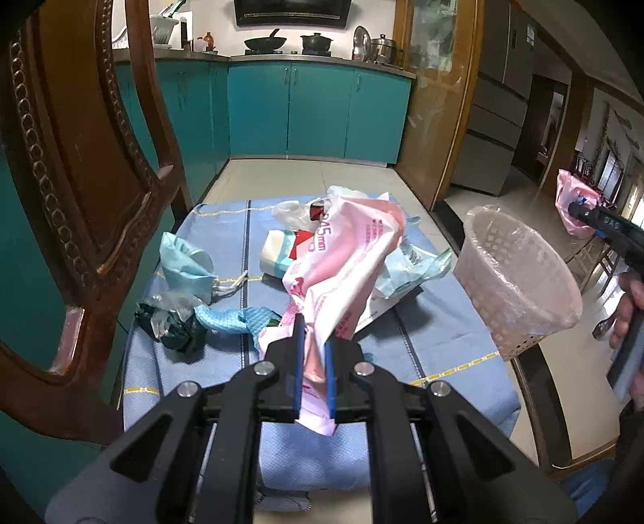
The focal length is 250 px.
Where along the depth axis is pixel (261, 408), counting from the camera (m)?
Answer: 0.060
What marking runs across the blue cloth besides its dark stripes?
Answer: It has thin yellow lines running across it.
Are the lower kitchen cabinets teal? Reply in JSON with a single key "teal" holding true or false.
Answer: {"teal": true}
Does the camera see pixel (197, 346) from a shorter distance than pixel (143, 192)? Answer yes or no.
Answer: yes
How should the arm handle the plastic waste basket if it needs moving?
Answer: Grip it gently by the rim and keep it upright so the liner stays in place.
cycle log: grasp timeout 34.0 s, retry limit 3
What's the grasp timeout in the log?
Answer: 34.0 s
closer one? the point seen at (434, 322) / the point seen at (345, 258)
Answer: point seen at (345, 258)
